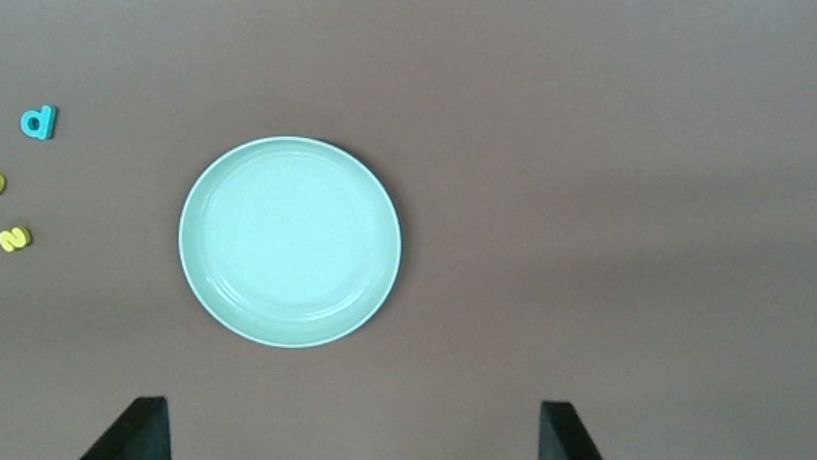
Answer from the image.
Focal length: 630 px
<question>How much is the width of the green plate @ column 289, row 241? I need it in centimeters. Roughly is fine. Don't use digits.</question>
<answer>twenty centimetres</answer>
